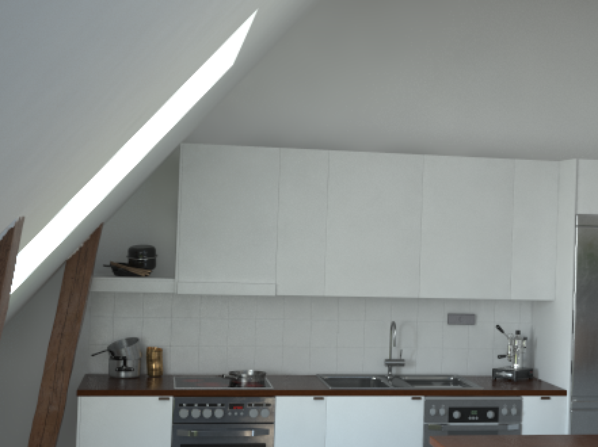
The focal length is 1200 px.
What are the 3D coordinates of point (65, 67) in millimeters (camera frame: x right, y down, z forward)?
(-337, -230, 1814)

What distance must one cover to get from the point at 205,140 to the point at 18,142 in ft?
19.2

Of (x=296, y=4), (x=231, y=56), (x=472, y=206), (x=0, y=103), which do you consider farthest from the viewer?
(x=472, y=206)

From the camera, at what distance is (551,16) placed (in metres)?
8.13

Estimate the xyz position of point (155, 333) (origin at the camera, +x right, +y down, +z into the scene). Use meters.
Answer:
(-0.90, 0.70, 7.82)

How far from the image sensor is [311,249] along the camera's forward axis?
747cm

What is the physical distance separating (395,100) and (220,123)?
1161 millimetres

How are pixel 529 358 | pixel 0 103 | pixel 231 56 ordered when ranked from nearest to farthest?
pixel 0 103 → pixel 231 56 → pixel 529 358

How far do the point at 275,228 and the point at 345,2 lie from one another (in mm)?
1643

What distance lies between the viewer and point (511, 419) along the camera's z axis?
24.0 ft

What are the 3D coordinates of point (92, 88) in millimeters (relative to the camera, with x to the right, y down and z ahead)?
(-370, -246, 2246)

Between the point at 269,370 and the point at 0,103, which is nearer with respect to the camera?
the point at 0,103

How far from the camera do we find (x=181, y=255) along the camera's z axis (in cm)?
738

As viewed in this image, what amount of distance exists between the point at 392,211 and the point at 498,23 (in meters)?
1.60

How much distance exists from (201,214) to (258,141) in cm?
76

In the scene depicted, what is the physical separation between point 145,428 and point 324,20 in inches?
112

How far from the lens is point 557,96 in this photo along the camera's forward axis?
8.13 m

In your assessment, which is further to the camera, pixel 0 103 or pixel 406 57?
pixel 406 57

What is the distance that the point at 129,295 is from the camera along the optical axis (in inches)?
307

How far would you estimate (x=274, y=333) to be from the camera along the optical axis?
7.91 meters

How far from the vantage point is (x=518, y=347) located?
7.90 m

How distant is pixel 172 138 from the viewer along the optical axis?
246 inches

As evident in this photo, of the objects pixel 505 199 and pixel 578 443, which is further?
pixel 505 199
